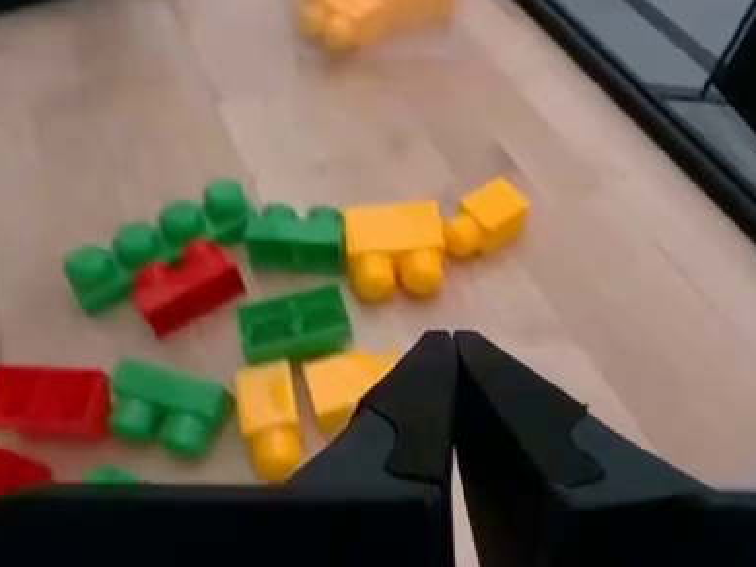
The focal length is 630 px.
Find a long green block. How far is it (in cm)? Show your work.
Position in the image: (296, 241)
Edges: (245, 236), (342, 240)
Size in pixels = √((342 − 245)² + (240 − 236)²) = 97 px
Real size ≈ 6.2 cm
Distance = focal length × real size ÷ size in pixels = 630 × 6.2 ÷ 97 = 40.3 cm
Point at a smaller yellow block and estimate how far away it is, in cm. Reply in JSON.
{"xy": [343, 375], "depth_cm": 35.1}
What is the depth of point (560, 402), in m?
0.08
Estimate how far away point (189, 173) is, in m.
0.48
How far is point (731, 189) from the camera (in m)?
0.45
